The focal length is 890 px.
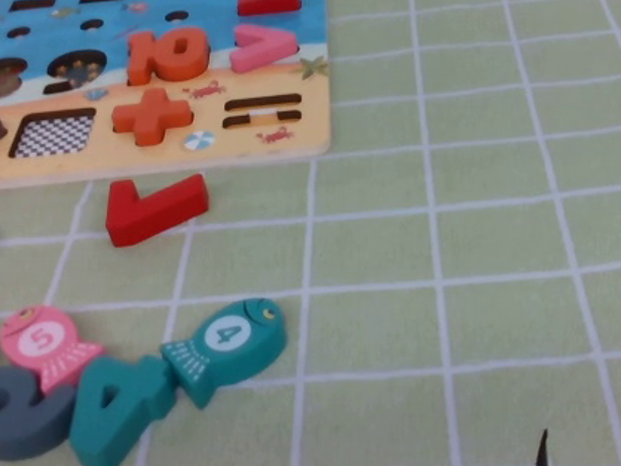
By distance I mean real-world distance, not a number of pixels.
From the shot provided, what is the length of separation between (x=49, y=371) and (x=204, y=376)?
50 mm

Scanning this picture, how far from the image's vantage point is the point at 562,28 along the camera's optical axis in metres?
0.420

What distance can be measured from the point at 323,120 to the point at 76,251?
0.377ft

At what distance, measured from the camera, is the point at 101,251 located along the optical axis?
13.40 inches

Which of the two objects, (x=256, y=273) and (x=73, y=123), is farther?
(x=73, y=123)

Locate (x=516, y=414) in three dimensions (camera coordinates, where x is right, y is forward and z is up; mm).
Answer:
(62, 269, -55)

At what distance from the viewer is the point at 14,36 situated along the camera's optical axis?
0.463m

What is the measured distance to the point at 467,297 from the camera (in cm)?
30.5

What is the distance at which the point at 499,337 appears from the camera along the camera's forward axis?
11.42 inches

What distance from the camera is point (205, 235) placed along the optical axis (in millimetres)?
340

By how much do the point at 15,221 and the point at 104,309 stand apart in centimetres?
6.6

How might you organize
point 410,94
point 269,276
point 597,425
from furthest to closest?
point 410,94 → point 269,276 → point 597,425

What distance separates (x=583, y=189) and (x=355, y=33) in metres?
0.151

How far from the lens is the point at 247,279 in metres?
0.321

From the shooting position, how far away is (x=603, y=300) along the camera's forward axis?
0.297 m

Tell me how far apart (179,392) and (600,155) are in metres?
0.188

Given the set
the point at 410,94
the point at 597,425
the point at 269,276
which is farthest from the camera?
the point at 410,94

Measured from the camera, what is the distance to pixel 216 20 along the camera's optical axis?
452mm

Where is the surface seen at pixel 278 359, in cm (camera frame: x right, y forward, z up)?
(-1.0, 29.3, -4.1)

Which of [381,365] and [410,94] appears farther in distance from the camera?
[410,94]

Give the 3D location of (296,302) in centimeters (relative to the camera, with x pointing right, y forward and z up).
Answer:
(-0.5, 31.1, -2.4)

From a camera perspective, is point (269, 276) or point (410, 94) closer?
point (269, 276)

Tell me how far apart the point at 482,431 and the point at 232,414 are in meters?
0.076
